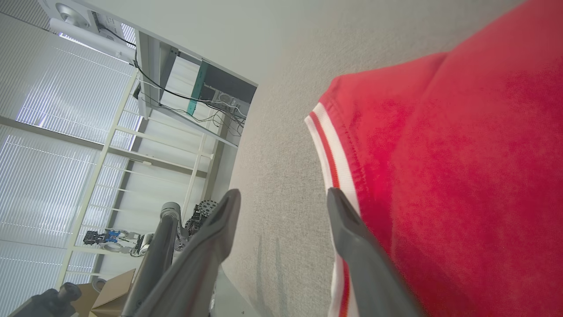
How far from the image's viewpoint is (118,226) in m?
2.036

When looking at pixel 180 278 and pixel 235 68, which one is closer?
pixel 180 278

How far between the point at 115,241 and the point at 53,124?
1.176 m

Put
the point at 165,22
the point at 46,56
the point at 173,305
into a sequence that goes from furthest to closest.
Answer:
the point at 46,56, the point at 165,22, the point at 173,305

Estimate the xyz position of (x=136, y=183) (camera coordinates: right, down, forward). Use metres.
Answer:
(-1.411, 0.249, 2.101)

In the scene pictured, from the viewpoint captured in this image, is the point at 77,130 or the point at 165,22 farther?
the point at 77,130

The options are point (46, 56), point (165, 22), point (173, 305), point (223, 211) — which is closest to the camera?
point (173, 305)

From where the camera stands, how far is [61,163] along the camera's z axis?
185.7 centimetres

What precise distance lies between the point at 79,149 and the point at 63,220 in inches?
25.72

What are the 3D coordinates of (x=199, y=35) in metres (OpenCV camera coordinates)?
(-0.271, -0.411, 0.717)

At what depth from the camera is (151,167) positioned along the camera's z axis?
2151 millimetres

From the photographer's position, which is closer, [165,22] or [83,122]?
[165,22]

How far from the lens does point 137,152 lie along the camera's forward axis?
210.0cm

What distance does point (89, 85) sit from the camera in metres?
1.919

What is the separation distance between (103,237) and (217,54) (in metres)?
2.080

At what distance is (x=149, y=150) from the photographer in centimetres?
214.5

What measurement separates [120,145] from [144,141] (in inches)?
7.89

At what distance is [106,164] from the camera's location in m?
1.993

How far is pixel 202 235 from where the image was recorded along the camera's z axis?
77 mm

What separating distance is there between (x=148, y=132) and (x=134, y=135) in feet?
0.417

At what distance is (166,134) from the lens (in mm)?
2198

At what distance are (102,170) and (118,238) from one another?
2.133 feet

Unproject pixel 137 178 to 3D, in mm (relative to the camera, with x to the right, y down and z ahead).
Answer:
(-1398, 207, 2108)
